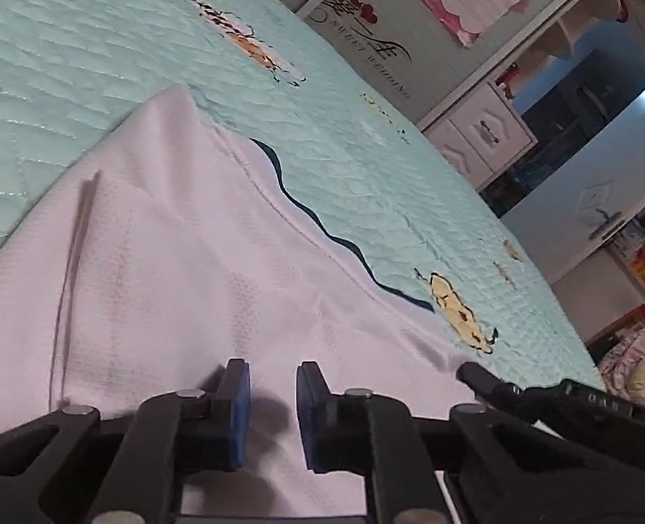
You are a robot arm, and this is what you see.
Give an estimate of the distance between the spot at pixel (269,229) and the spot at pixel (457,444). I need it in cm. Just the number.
15
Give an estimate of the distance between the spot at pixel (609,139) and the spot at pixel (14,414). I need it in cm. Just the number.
344
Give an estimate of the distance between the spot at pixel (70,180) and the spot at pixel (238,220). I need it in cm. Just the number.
8
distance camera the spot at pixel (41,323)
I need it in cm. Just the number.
11
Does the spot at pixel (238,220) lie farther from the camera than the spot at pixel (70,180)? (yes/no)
Yes.
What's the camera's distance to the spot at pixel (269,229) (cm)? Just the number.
23
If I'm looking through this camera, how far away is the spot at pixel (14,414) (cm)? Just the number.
9
